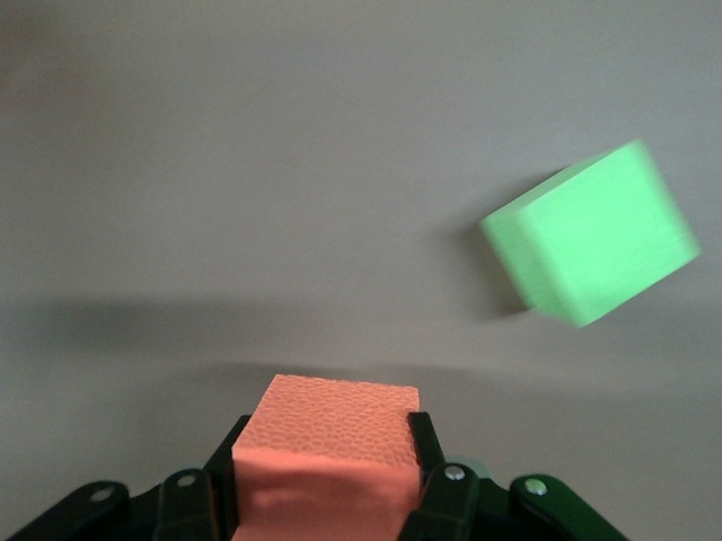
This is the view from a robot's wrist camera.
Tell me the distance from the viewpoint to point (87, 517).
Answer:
Roughly 3.8 in from the viewpoint.
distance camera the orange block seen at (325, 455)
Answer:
It's about 4.8 in away.
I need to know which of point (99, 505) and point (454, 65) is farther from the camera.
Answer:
point (454, 65)
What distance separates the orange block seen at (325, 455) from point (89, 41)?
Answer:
Best guess: 10.5 in.
